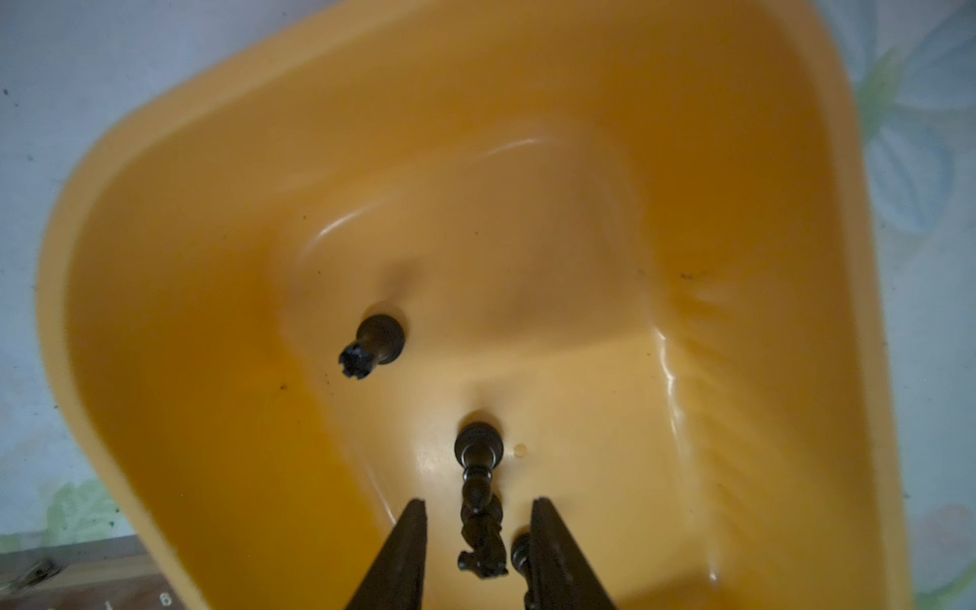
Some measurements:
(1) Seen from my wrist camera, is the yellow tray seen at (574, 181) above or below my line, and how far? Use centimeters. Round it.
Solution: About 8cm up.
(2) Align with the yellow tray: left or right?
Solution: Confirmed: right.
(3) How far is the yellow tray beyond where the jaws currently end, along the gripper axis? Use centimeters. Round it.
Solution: Around 7cm forward.
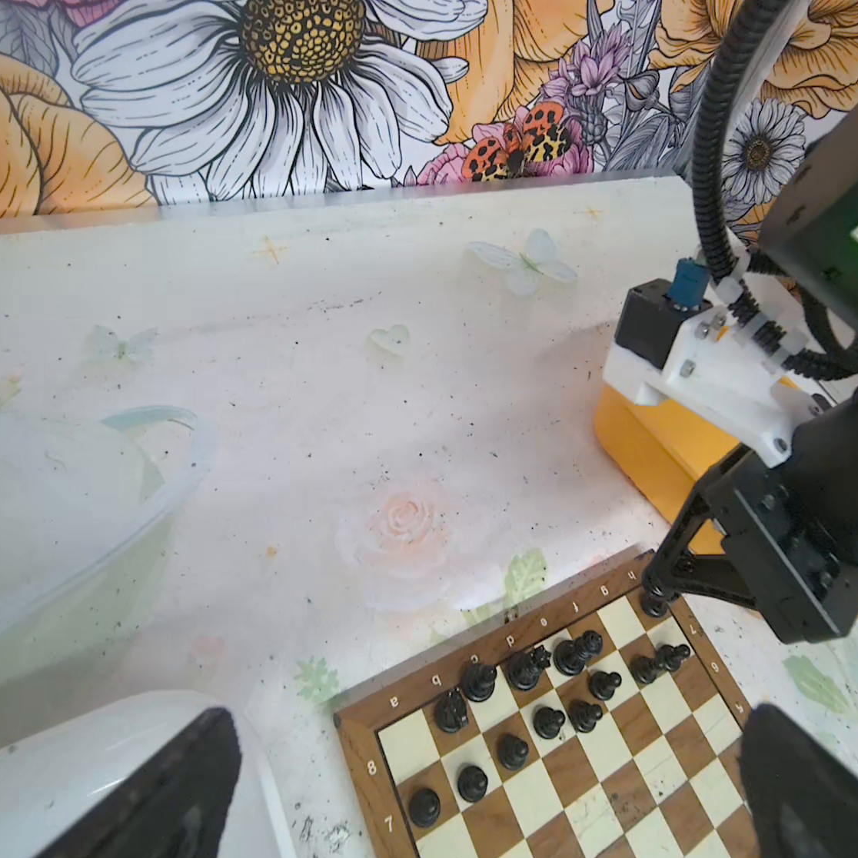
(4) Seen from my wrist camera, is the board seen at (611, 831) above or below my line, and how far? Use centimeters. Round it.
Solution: About 21cm down.
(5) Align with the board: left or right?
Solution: Confirmed: right.
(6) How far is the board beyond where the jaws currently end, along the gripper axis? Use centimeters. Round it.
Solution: Around 10cm forward.
